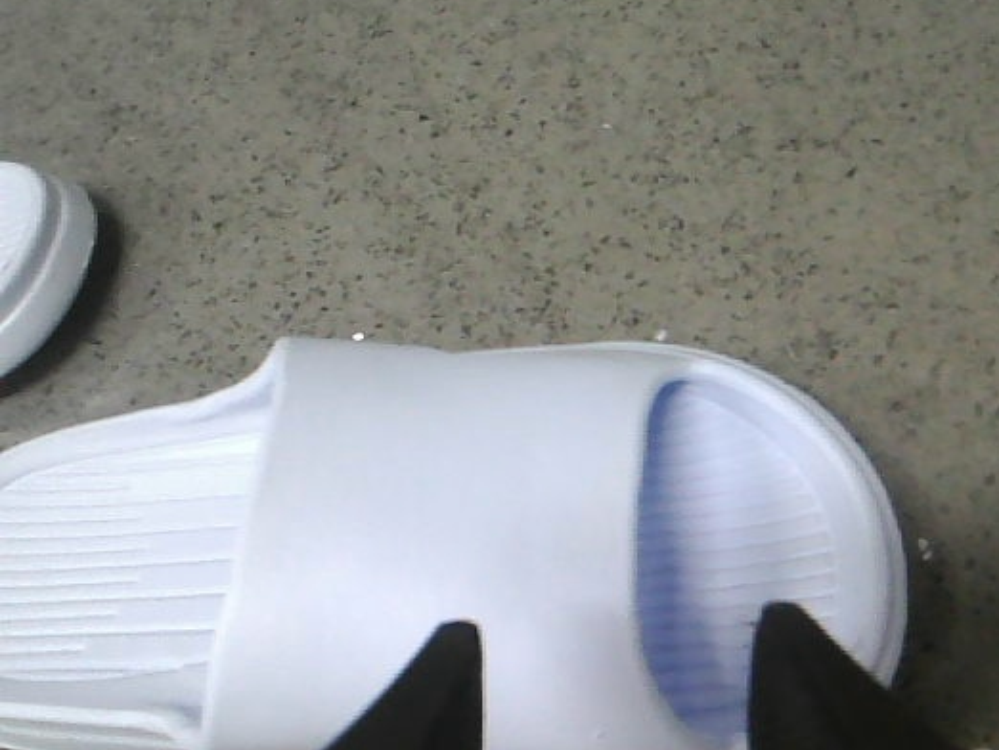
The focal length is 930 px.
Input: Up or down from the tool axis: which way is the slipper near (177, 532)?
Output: down
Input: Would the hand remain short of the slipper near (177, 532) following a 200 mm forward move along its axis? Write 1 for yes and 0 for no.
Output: 0
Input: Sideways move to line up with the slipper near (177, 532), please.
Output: 10.4 cm left
